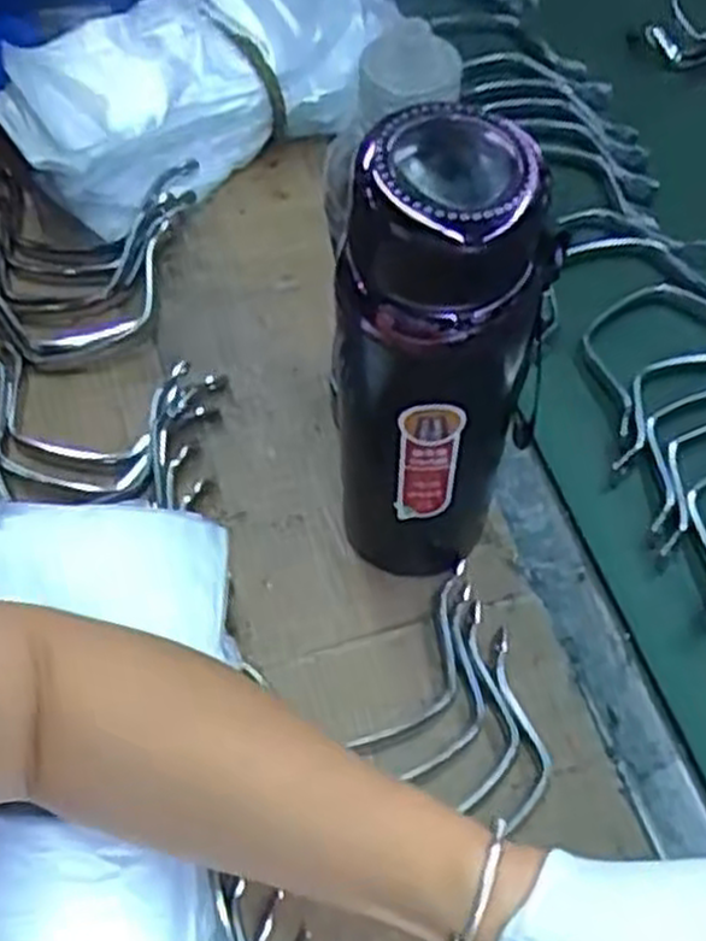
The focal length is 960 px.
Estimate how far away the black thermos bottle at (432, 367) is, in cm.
41.8
